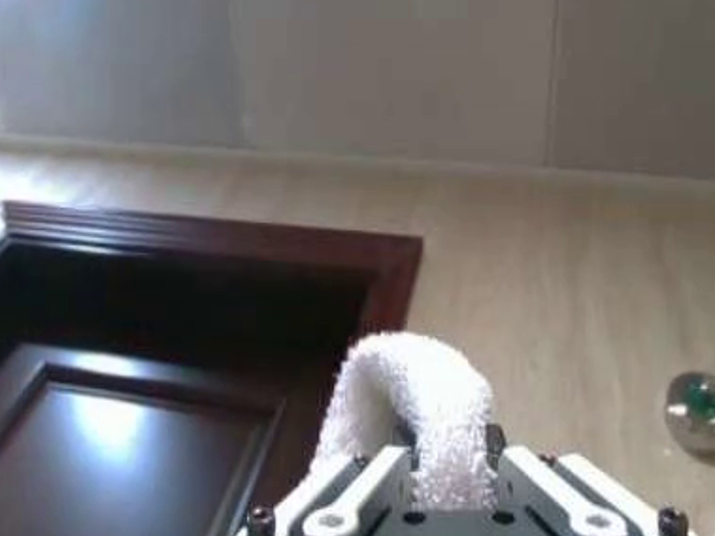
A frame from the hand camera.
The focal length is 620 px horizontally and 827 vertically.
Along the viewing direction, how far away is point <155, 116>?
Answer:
Depth: 133.2 centimeters.
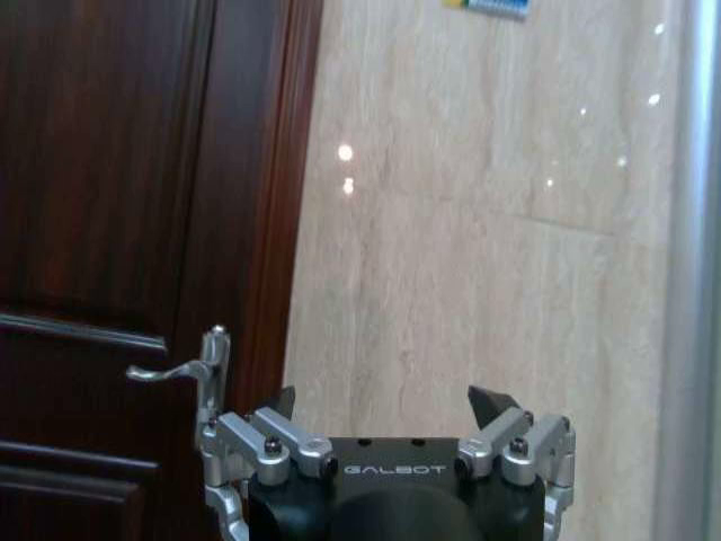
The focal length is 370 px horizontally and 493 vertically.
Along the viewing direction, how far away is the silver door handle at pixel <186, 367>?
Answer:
Depth: 50.9 centimeters.
